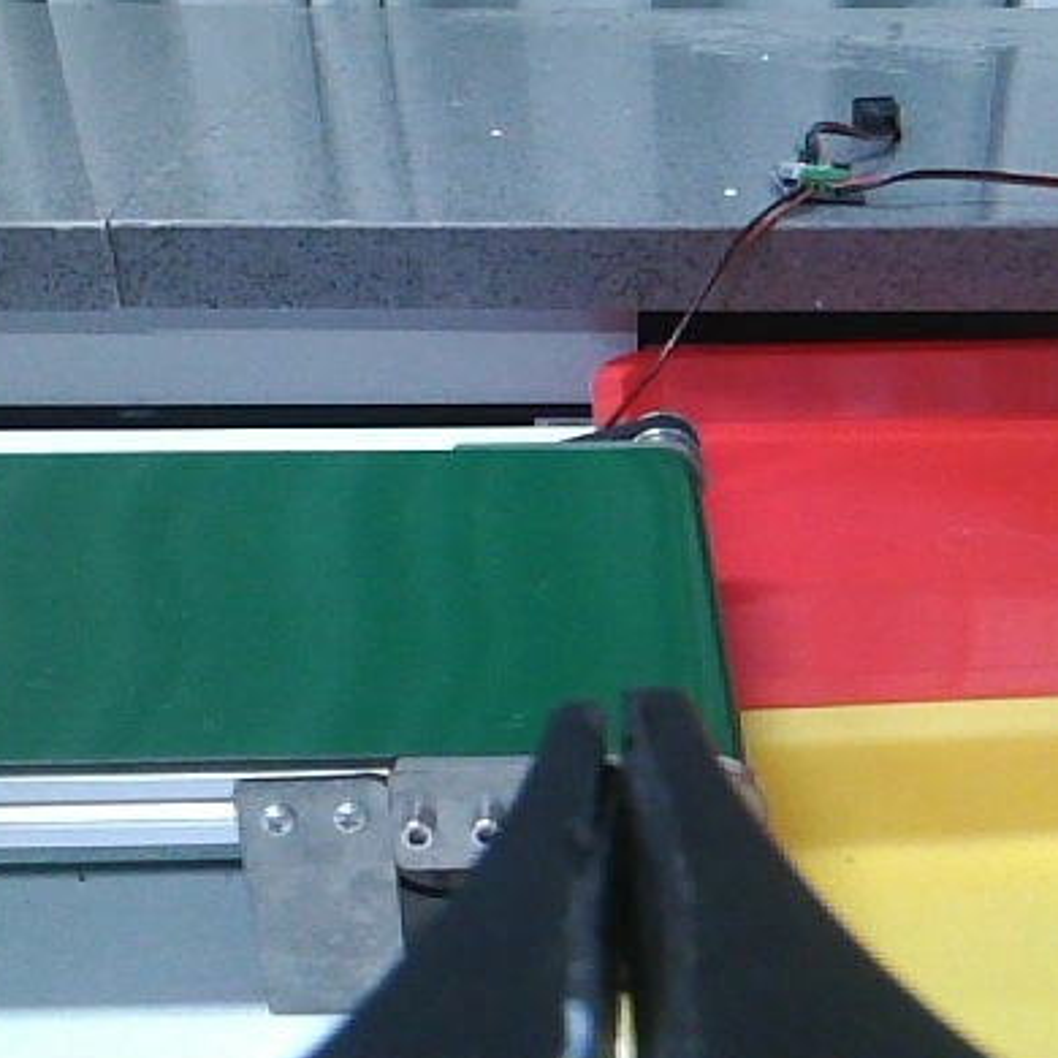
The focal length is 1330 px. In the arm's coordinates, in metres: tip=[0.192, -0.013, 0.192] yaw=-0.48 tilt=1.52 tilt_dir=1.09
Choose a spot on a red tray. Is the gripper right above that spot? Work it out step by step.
Red tray: at (1051, 524)
Where the gripper would land: below the picture
Offset right in the picture ≈ 0.163 m
Offset up in the picture ≈ 0.372 m
Picture right, in the arm's axes = (cos(yaw), sin(yaw)) = (cos(-0.48), sin(-0.48)) = (0.887, -0.462)
Picture up, in the arm's axes = (-sin(yaw), cos(yaw)) = (0.462, 0.887)
Move = offset right × picture right + offset up × picture up = 0.163 × (0.887, -0.462) + 0.372 × (0.462, 0.887) = (0.316, 0.255) m
New position = tip + move = (0.192, -0.013) + (0.316, 0.255) = (0.508, 0.242) m
Distance to move = √(0.316² + 0.255²) = 0.406 m
Lined up (within 0.02 m)? 0.406 ≥ 0.02, so no
